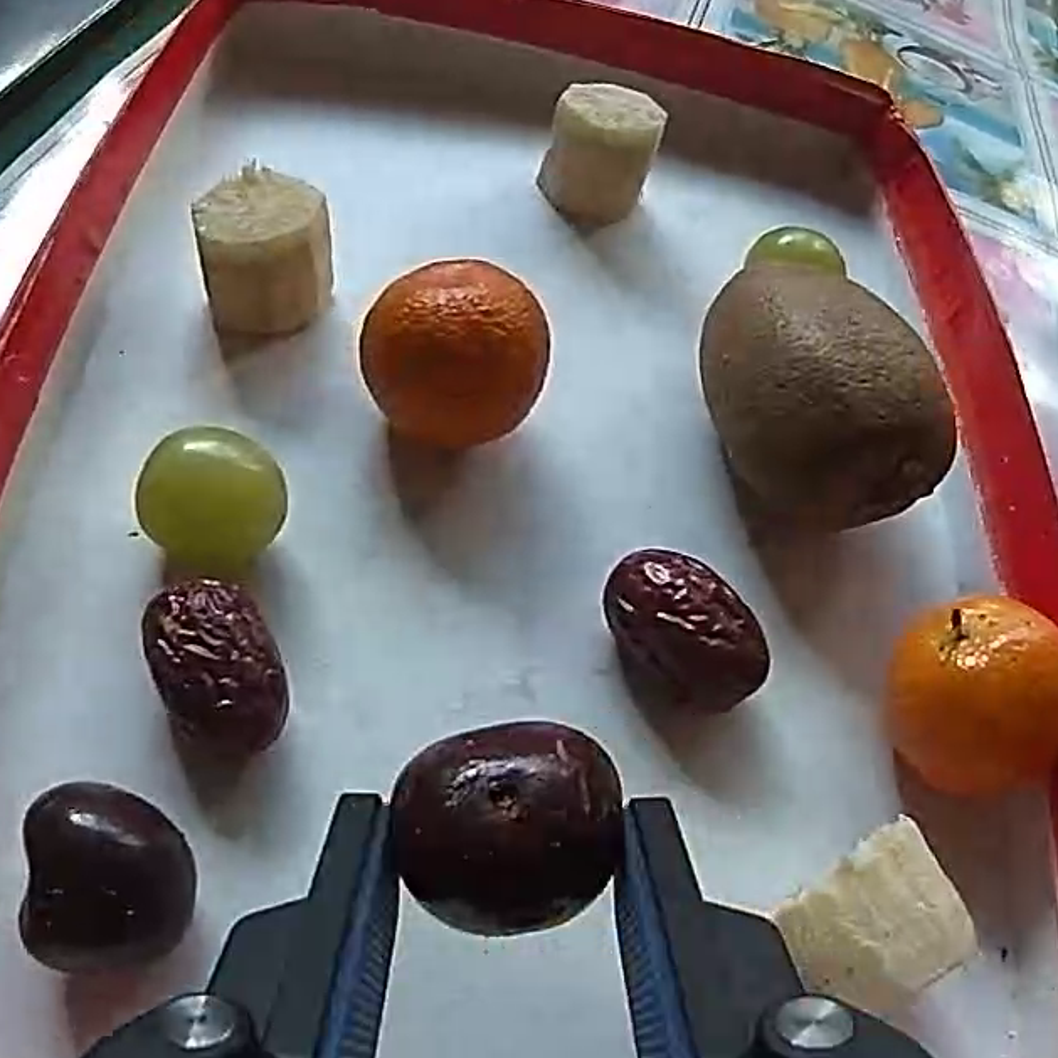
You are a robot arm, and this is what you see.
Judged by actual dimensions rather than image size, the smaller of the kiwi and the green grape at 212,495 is the green grape.
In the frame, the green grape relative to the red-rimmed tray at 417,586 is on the left.
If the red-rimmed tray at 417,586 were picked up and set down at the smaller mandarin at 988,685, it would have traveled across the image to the right.
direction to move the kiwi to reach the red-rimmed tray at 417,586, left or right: left
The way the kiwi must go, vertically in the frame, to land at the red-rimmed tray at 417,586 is down.
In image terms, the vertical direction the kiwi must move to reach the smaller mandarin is down.
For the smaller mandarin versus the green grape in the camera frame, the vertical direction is down.
